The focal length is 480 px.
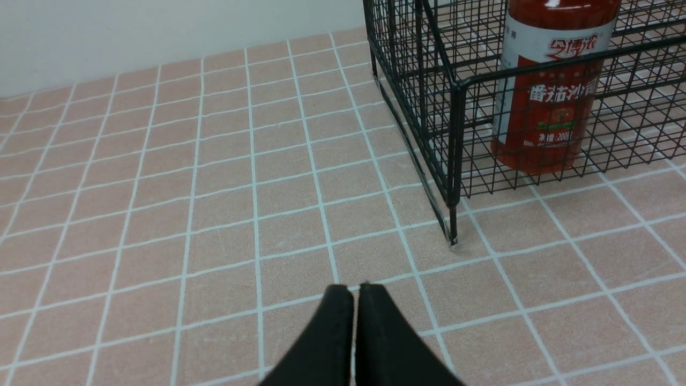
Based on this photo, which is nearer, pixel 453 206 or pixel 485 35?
pixel 453 206

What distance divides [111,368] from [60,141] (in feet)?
0.897

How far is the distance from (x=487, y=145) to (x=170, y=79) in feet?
1.124

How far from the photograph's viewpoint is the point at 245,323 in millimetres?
286

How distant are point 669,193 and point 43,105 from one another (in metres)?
0.575

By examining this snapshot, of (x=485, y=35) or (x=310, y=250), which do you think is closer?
(x=310, y=250)

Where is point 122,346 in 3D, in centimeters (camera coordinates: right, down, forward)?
(-12.9, 8.6, 28.3)

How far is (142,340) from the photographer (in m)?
0.285

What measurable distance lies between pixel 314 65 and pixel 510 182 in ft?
0.839

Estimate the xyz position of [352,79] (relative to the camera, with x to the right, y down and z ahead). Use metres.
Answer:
(0.008, -0.119, 0.481)

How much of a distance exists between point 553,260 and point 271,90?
31.0cm

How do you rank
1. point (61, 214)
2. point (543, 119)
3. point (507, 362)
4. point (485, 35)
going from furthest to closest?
point (485, 35)
point (61, 214)
point (543, 119)
point (507, 362)

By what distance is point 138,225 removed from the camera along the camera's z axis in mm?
360

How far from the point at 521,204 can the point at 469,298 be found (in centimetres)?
8.8

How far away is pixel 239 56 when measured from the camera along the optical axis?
0.544 meters

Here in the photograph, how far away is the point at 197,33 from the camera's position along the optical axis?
0.531m

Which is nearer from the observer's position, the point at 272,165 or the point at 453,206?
the point at 453,206

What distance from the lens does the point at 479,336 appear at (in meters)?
0.262

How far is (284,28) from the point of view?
1.792 feet

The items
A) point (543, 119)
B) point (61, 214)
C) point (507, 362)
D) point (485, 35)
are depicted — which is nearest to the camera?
point (507, 362)

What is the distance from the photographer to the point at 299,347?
0.085 metres

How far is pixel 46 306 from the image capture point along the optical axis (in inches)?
12.28

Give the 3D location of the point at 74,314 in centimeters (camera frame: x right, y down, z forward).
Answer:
(-17.0, 7.2, 30.5)
